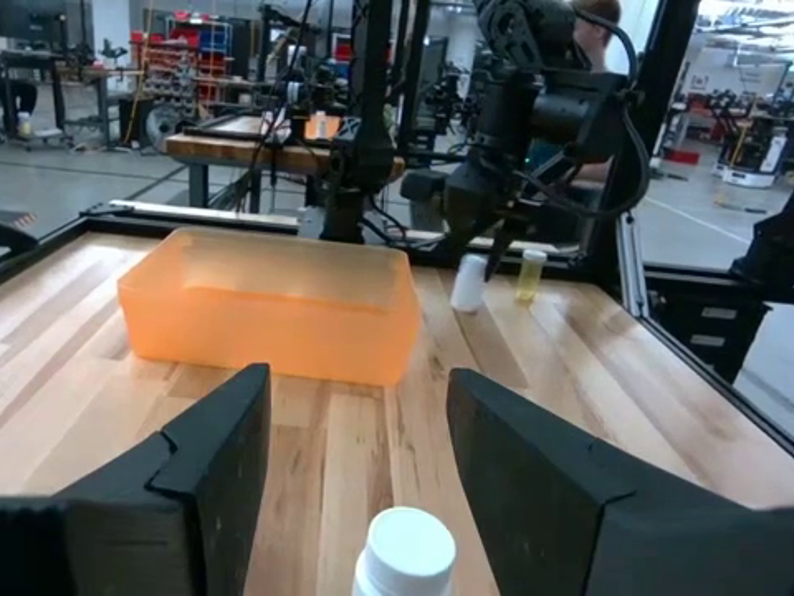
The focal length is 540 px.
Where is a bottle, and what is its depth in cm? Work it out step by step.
Position in the image: (404, 565)
Opposite edges: (363, 551), (455, 551)
Size in the image = 455 - 363 = 92 px
Physical size ≈ 3.8 cm
Depth = focal length * physical size / size in the image = 540 * 3.8 / 92 = 22.3 cm
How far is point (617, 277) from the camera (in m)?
0.72
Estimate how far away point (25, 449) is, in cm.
34.8
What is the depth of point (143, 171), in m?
4.58
